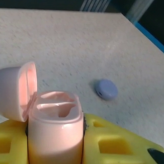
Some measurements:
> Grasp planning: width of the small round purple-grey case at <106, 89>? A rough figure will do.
4 cm
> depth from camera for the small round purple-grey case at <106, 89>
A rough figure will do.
41 cm
